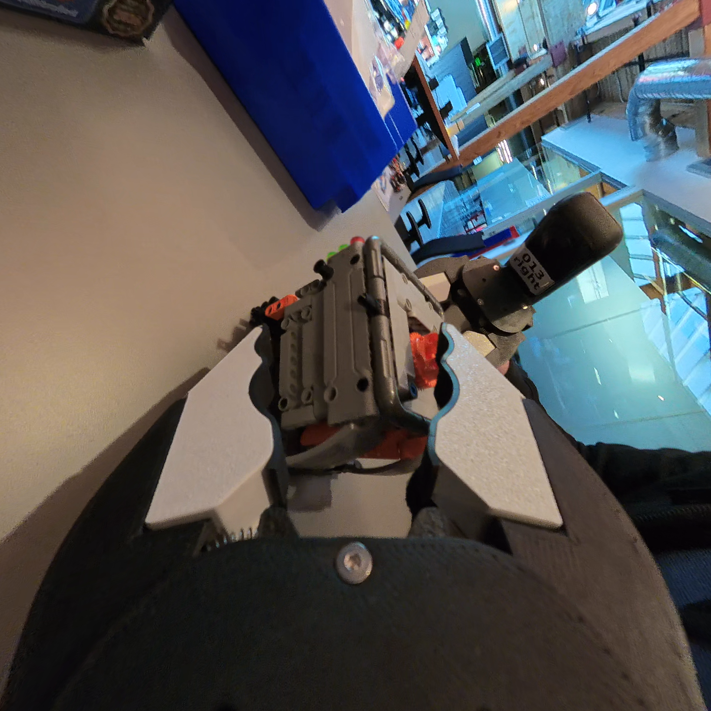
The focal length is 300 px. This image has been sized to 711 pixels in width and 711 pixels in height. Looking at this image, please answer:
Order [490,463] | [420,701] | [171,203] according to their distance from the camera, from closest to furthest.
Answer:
[420,701]
[490,463]
[171,203]

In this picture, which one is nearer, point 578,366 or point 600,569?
point 600,569

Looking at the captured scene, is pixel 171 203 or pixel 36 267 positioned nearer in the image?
pixel 36 267

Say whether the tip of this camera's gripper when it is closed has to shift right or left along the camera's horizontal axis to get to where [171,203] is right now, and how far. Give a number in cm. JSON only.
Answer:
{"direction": "left", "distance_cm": 11.1}

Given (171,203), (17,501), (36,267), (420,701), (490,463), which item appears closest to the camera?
(420,701)

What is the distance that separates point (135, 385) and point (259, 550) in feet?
0.40

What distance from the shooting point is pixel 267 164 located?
10.75 inches

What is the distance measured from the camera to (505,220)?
449.1 centimetres

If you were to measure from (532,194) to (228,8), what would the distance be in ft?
19.43

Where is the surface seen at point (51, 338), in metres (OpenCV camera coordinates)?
(-0.119, -0.007, 0.117)

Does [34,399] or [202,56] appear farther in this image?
[202,56]

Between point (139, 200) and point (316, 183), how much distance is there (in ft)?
0.57

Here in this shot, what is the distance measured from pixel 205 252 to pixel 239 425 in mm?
151

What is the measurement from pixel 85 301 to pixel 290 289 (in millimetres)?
136

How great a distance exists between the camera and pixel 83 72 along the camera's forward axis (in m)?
0.16

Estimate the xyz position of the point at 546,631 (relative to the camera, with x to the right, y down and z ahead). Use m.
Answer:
(0.027, 0.039, 0.042)

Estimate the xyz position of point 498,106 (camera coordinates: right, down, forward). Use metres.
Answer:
(2.346, -4.077, 4.876)

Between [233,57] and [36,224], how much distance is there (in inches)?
8.99

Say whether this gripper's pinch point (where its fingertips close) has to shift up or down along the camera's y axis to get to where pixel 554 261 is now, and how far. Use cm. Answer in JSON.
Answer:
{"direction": "up", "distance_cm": 5.2}

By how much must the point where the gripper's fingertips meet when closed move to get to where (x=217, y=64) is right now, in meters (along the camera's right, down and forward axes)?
(-0.117, -0.231, 0.101)

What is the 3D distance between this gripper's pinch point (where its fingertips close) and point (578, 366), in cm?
346.7

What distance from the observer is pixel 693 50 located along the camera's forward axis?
8.461 feet

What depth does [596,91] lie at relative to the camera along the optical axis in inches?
193.24

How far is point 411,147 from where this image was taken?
10.267ft

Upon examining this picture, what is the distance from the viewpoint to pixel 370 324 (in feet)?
0.41

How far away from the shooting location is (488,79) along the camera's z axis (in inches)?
194.79

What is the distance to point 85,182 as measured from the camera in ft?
0.47
